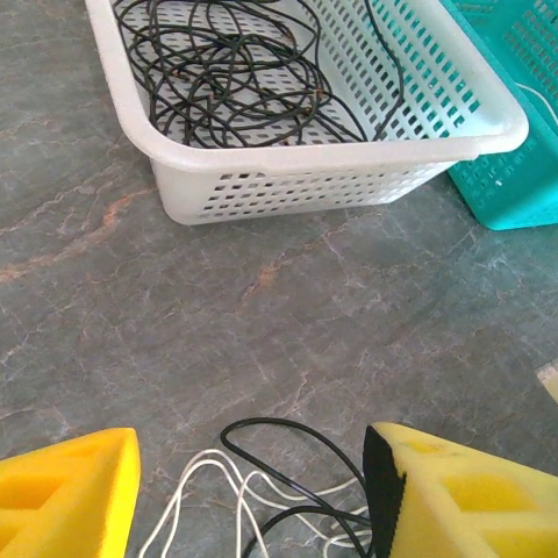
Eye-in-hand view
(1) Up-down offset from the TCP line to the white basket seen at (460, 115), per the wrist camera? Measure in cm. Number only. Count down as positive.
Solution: -3.6
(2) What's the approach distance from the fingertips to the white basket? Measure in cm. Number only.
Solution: 28.3
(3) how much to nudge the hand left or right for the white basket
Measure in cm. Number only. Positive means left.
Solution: -15.4
